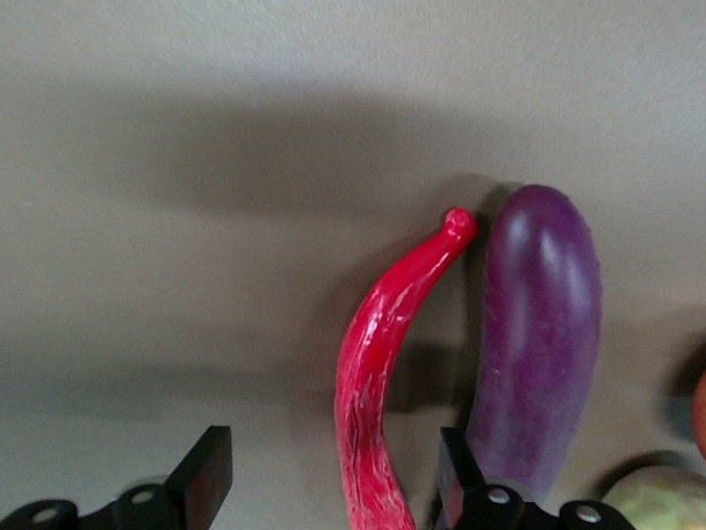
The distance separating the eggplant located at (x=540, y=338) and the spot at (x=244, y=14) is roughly 5.3 in.
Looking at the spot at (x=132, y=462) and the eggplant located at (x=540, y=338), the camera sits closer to the eggplant located at (x=540, y=338).
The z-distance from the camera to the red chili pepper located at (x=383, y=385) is 6.4 in.
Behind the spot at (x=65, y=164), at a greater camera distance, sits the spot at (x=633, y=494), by 3.1 in.
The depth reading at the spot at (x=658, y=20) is 5.6 in.
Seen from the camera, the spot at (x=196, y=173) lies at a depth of 5.6 in.
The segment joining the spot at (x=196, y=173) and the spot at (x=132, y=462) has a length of 4.9 in.
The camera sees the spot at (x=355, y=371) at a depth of 6.3 in.
